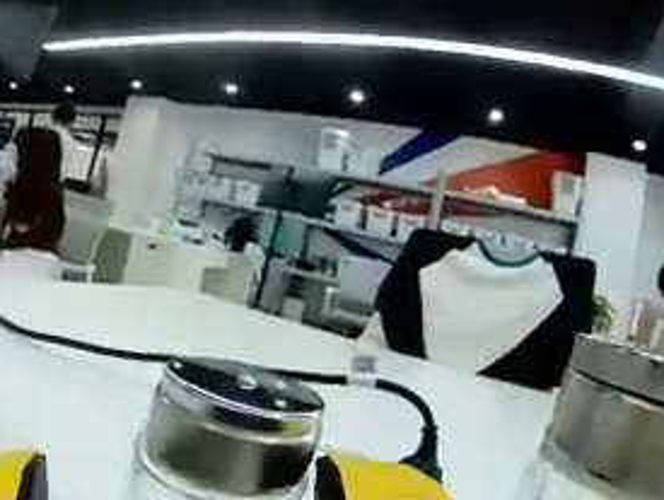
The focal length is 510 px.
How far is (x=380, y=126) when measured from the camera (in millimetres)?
5468

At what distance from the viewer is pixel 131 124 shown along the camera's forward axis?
5.152m

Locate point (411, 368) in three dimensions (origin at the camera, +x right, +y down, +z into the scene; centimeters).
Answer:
(12.9, 17.9, 77.1)

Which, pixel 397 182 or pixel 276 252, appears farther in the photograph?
pixel 397 182

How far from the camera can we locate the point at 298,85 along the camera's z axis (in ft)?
17.554

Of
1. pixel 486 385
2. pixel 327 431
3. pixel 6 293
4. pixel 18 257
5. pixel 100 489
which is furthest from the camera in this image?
pixel 18 257

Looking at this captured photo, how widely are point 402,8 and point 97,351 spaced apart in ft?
12.679

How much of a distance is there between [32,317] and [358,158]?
5.055 meters

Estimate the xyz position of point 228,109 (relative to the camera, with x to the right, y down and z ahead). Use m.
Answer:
(-1.143, -1.601, 5.580)

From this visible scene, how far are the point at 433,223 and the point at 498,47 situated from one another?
6.353 ft

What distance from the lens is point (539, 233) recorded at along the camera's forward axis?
4586 millimetres

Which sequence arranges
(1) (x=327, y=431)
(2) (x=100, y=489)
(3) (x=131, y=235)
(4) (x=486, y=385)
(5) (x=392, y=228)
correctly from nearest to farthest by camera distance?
1. (2) (x=100, y=489)
2. (1) (x=327, y=431)
3. (4) (x=486, y=385)
4. (3) (x=131, y=235)
5. (5) (x=392, y=228)

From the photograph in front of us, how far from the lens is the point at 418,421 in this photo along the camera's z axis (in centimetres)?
46.7

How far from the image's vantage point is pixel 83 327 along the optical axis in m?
0.457

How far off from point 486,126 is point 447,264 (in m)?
4.485

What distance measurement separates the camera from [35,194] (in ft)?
5.865

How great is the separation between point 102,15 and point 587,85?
461.9 cm

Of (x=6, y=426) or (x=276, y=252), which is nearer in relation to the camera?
(x=6, y=426)

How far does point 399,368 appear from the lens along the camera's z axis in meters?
0.754

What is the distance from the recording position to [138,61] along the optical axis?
5107mm

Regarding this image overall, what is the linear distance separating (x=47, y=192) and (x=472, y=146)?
4.333 m

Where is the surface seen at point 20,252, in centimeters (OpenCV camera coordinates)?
(-122.3, 1.8, 175.1)

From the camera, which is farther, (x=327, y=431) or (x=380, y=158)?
(x=380, y=158)
